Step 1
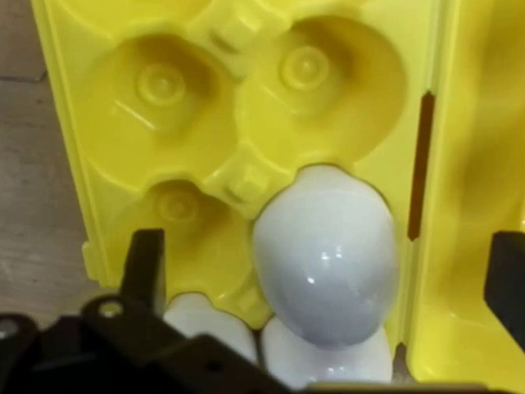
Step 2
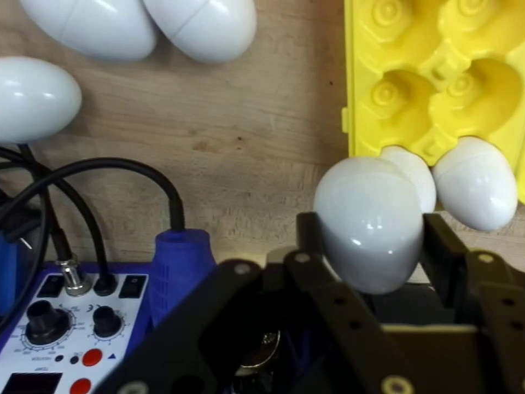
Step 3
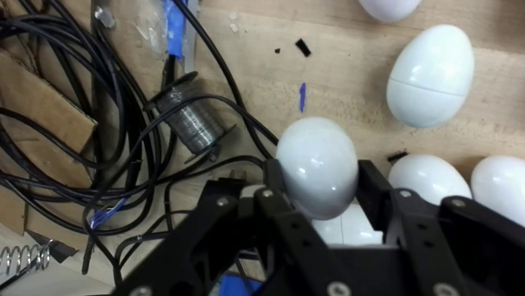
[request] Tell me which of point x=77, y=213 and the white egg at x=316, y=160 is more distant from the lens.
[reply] Point x=77, y=213
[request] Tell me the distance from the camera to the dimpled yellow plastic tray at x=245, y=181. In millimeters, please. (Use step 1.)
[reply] Approximately 176 mm
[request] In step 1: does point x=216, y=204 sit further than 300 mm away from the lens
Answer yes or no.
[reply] No
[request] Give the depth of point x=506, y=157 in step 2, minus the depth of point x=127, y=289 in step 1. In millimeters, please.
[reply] 108 mm
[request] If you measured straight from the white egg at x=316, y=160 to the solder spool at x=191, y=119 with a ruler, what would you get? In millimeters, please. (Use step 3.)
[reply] Approximately 127 mm
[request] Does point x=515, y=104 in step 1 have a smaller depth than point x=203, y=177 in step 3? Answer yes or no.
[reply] Yes
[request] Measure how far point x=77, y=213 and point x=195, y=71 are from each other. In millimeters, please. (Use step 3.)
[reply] Approximately 242 mm
